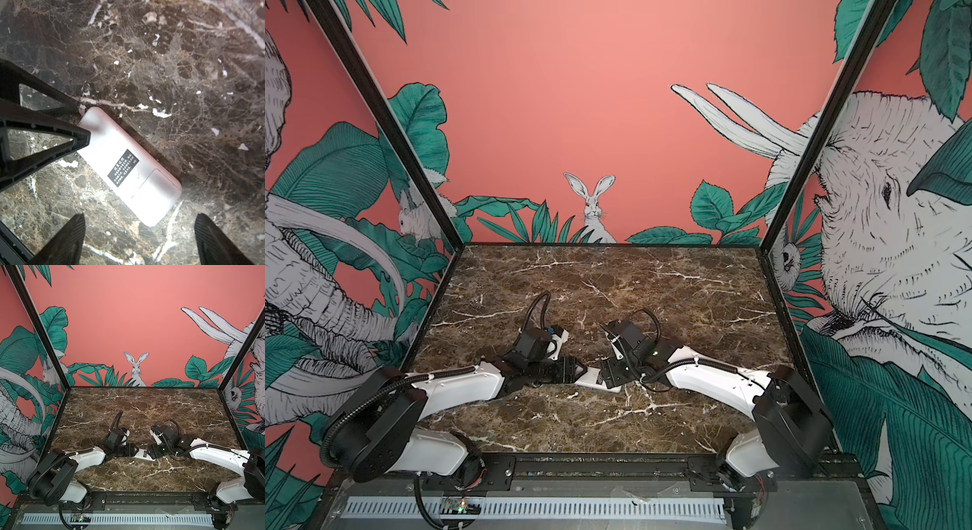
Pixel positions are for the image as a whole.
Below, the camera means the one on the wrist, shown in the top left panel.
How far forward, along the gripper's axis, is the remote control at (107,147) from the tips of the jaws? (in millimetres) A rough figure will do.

79 mm

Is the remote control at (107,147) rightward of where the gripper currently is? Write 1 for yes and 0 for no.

0

